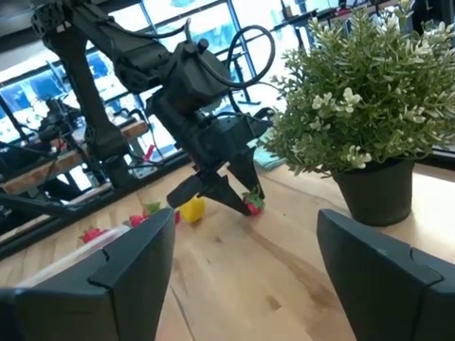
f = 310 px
> What's the offset between my fingertips and the bushy green plant at (374, 88), per axis of my own frame, in cm?
right 11.6 centimeters / up 2.9 centimeters / forward 17.6 centimeters
